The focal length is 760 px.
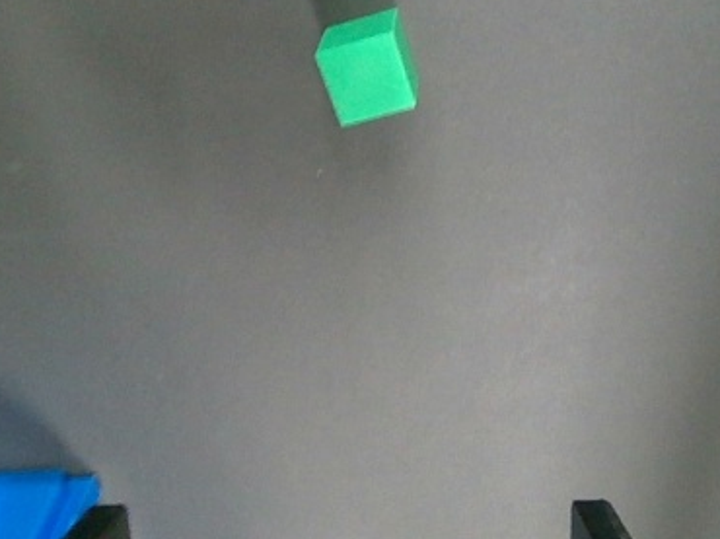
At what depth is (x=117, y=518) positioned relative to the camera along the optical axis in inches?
5.83

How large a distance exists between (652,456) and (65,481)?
1.340 ft

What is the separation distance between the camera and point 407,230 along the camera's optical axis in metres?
0.407

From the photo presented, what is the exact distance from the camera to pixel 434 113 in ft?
1.205

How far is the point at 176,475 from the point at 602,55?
0.401 m

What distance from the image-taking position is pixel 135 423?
516 millimetres

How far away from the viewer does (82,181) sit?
408 mm

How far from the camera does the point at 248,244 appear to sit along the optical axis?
42.2 centimetres

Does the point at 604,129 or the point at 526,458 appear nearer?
the point at 604,129

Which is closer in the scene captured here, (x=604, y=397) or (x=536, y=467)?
(x=604, y=397)

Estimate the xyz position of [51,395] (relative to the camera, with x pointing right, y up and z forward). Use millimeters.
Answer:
(-203, -83, 507)

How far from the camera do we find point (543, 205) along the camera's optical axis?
39.0 centimetres

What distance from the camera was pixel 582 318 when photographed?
431mm

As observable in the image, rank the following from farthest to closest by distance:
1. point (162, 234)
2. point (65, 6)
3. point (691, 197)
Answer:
point (162, 234) > point (691, 197) > point (65, 6)

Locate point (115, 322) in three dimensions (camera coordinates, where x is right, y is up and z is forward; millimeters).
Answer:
(-147, -32, 464)

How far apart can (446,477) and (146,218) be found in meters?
0.268

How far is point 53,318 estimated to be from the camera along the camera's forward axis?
46.7 centimetres

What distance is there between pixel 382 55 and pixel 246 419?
0.280 metres

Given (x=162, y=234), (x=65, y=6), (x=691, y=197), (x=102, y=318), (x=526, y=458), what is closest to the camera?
(x=65, y=6)

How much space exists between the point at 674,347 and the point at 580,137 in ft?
0.502

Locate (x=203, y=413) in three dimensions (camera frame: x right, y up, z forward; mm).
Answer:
(-103, -95, 504)

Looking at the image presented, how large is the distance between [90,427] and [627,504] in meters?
0.377

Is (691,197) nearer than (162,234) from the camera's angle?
Yes
